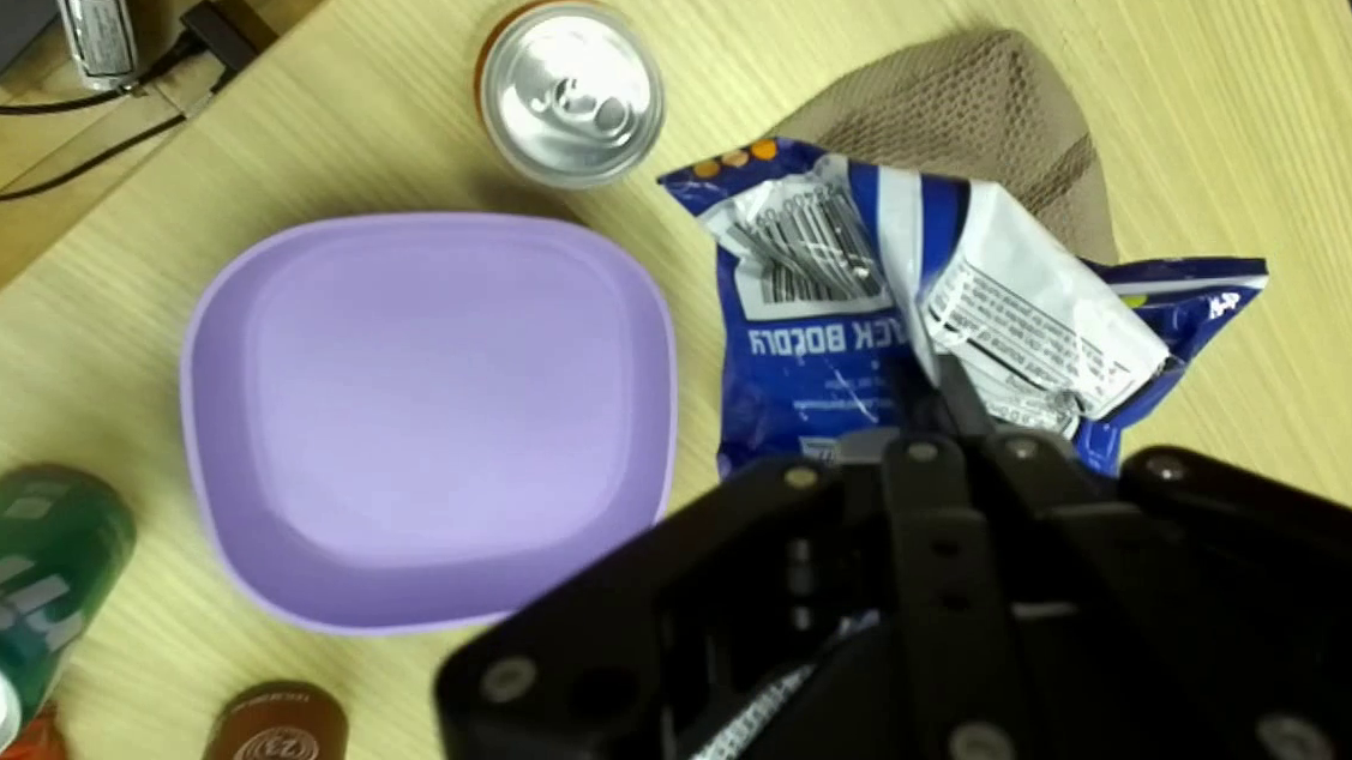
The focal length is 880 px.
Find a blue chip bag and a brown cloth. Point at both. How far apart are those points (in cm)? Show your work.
Blue chip bag: at (885, 260), depth: about 16.5 cm
Brown cloth: at (955, 108), depth: about 38.5 cm
Gap across the image: about 10.2 cm
Depth gap = 38.5 - 16.5 = 22.0 cm
Straight-line distance = sqrt(gap across the image^2 + depth gap^2) = sqrt(10.2^2 + 22.0^2) = 24.2 cm
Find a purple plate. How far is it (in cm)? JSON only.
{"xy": [427, 366], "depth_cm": 37.0}
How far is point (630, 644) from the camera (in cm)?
8.9
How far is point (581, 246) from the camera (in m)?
0.366
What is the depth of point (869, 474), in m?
0.129
